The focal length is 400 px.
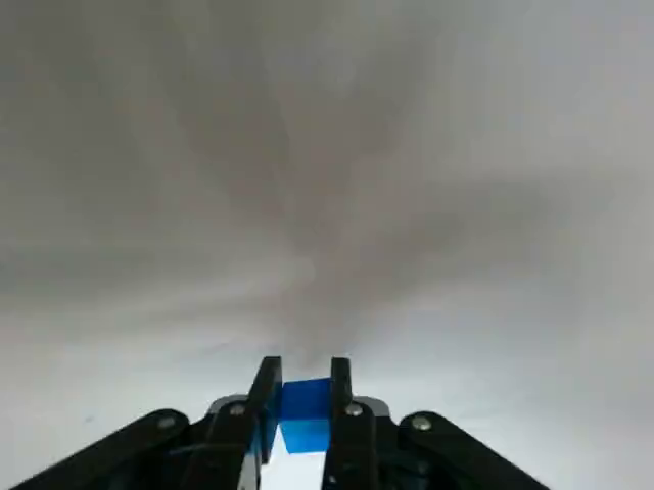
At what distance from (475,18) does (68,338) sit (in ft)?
0.740

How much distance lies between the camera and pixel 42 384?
21.0cm

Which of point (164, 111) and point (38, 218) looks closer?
point (164, 111)

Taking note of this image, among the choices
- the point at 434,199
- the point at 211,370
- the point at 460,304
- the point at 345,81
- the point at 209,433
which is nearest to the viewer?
the point at 209,433

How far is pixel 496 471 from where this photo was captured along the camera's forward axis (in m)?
0.084

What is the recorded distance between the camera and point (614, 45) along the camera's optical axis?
13.4cm

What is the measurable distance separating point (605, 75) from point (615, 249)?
0.075 meters

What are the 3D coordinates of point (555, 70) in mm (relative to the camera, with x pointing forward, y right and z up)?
(138, 80, 63)

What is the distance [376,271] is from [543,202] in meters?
0.074

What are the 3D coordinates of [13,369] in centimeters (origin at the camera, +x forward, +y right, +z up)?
(20.4, -16.4, -6.2)

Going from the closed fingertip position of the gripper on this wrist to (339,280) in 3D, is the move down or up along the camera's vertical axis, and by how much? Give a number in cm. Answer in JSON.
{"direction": "up", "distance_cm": 3.7}

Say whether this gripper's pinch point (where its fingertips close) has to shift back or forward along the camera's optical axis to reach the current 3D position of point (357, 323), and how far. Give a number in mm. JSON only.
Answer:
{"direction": "forward", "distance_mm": 32}

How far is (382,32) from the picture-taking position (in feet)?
0.437

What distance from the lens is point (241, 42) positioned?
0.444 feet

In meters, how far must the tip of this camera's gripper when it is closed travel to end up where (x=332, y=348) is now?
0.041

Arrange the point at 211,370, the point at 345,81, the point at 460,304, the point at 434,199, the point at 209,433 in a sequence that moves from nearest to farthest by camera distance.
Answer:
1. the point at 209,433
2. the point at 345,81
3. the point at 434,199
4. the point at 460,304
5. the point at 211,370

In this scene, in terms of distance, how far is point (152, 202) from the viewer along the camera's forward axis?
164mm

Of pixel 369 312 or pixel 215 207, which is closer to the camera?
pixel 215 207

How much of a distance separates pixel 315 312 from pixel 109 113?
11.7cm

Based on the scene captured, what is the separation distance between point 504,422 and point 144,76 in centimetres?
24.3

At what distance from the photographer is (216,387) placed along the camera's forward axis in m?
0.210

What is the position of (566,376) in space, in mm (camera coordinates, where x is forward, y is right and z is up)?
(205, 124, -66)

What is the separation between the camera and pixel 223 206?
164 mm

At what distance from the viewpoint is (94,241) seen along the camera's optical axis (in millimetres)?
172

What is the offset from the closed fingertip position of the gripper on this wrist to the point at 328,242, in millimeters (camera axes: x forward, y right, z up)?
(14, 8, 54)

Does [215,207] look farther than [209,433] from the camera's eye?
Yes

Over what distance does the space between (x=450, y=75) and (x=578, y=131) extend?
0.178 feet
